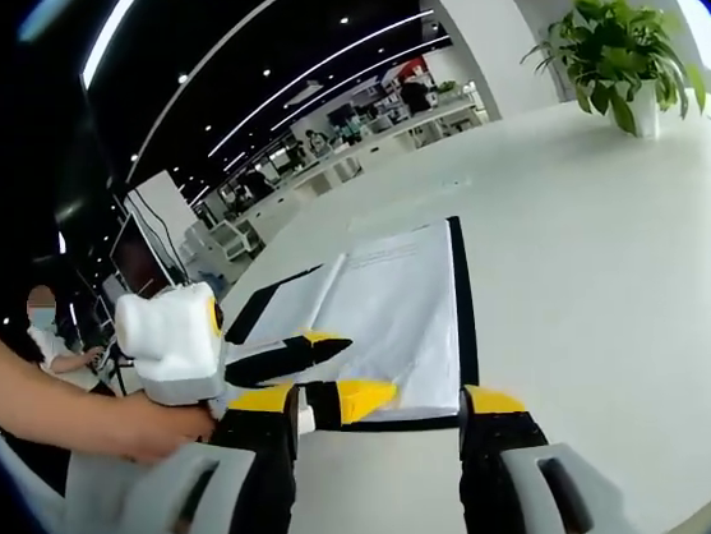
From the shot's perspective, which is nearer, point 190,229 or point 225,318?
point 225,318

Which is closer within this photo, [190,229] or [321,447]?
[321,447]

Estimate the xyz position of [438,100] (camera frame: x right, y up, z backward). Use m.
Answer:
(1.371, 2.873, -3.824)

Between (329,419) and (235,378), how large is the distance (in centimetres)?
7.9

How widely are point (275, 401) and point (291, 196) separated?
9.089 ft

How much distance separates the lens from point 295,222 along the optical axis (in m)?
1.041

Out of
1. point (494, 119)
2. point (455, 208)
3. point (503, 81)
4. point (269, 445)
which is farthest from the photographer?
point (494, 119)

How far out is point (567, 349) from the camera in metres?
0.148

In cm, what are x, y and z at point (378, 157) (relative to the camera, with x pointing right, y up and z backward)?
(20.1, 100.3, -232.7)

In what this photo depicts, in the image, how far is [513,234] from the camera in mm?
288

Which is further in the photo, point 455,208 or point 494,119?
point 494,119

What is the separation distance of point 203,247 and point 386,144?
2.777m

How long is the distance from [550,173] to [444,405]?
41.7 cm

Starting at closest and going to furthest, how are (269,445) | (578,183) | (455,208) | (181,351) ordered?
(269,445) → (181,351) → (578,183) → (455,208)

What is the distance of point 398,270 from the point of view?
34.7 centimetres

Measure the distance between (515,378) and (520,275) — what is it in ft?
0.380

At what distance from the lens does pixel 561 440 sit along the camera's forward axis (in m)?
0.103

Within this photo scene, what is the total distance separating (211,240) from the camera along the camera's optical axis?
329.3 cm

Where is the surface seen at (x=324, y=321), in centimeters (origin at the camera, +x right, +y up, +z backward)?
(-3.9, -6.9, -33.8)

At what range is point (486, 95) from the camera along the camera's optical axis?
210.1cm

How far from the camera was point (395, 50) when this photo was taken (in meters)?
4.743

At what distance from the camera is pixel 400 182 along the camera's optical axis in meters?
0.729

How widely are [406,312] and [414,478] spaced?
0.166m
